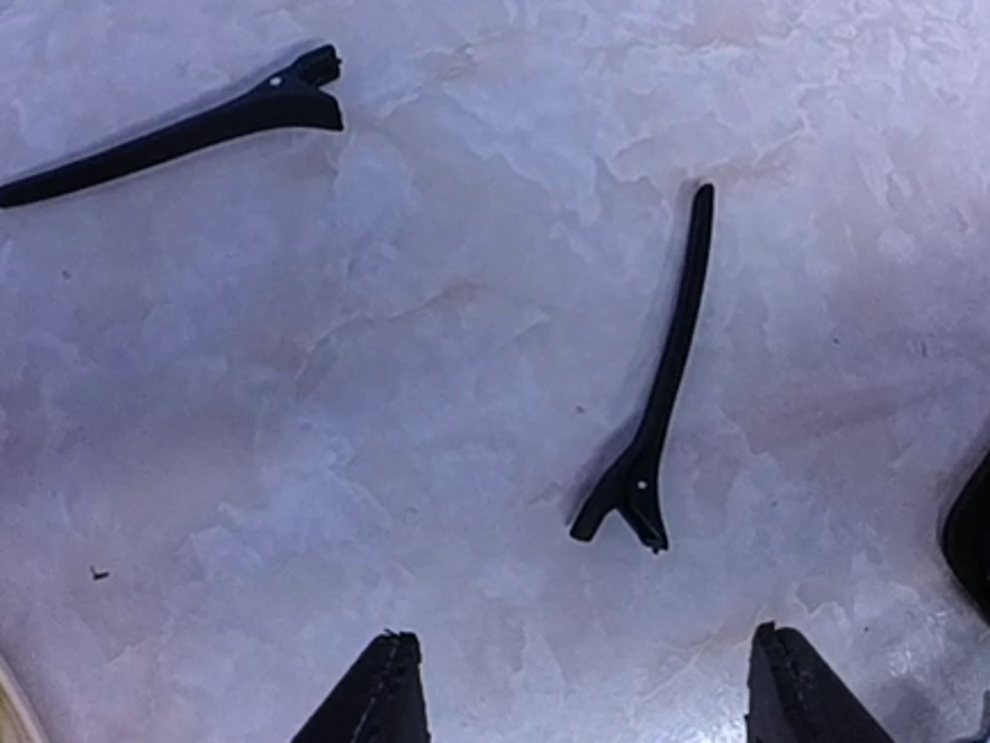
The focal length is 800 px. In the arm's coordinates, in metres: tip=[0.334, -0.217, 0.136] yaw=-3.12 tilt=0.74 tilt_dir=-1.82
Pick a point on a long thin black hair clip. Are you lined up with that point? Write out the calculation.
Long thin black hair clip: pixel (289, 98)
Where the gripper would land, going straight down: (476, 565)
Gap right in the picture ≈ -0.057 m
Gap up in the picture ≈ 0.129 m
Picture right, in the arm's axes = (cos(yaw), sin(yaw)) = (cos(-3.12), sin(-3.12)) = (-1.000, -0.022)
Picture up, in the arm's axes = (-sin(yaw), cos(yaw)) = (0.022, -1.000)
Move = gap right × picture right + gap up × picture up = -0.057 × (-1.000, -0.022) + 0.129 × (0.022, -1.000) = (0.060, -0.128) m
Goal = tip + move = (0.334, -0.217) + (0.060, -0.128) = (0.394, -0.345) m
Length of the move = √(0.060² + (-0.128)²) = 0.141 m
Lined up (within 0.02 m)? 0.141 ≥ 0.02, so no
